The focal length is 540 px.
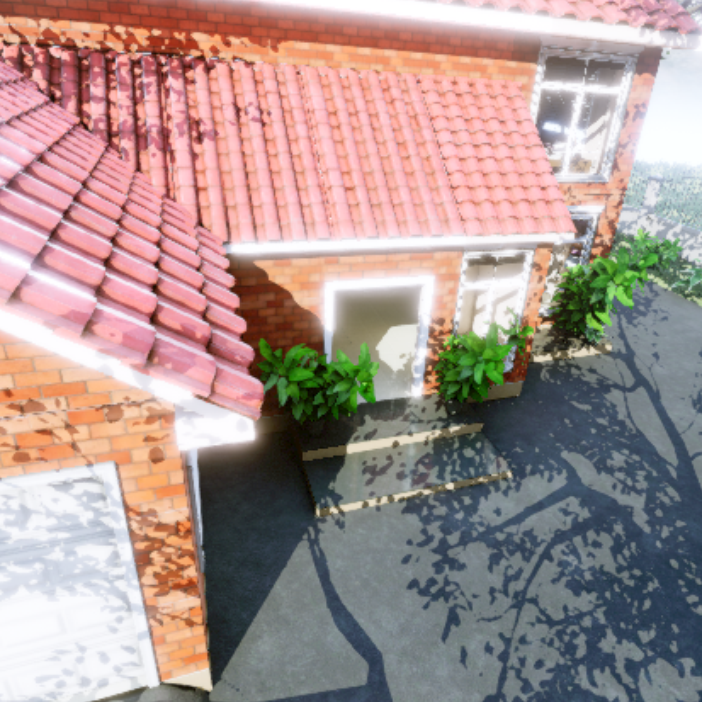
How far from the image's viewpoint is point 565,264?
12266 mm

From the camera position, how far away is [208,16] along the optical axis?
25.9 feet

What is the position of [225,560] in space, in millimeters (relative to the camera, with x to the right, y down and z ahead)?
(-1494, 2529, 6816)

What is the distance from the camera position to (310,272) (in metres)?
7.89

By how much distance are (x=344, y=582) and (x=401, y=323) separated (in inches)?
260

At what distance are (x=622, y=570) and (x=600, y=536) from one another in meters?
0.56

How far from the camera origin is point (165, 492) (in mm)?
4219

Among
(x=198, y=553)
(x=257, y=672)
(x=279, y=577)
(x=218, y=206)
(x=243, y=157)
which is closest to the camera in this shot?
(x=198, y=553)

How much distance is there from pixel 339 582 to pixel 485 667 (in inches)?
73.3

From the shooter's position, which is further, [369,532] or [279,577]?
[369,532]

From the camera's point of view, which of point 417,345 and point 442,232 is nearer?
point 442,232

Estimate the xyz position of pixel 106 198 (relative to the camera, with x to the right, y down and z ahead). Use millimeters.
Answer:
(-2368, -1506, 5518)

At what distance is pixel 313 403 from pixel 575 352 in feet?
22.4

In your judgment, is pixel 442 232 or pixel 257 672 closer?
pixel 257 672

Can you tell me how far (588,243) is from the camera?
11555 millimetres

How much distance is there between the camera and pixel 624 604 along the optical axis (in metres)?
6.26

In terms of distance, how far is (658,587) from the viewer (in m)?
6.47

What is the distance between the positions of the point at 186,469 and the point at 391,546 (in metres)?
3.36

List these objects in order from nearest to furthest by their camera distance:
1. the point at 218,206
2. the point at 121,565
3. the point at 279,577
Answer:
the point at 121,565
the point at 279,577
the point at 218,206

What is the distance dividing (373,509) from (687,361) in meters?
8.59

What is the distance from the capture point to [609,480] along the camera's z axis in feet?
26.8

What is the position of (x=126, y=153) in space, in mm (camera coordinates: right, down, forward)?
(-2854, -2550, 7224)

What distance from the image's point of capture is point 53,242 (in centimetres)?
400
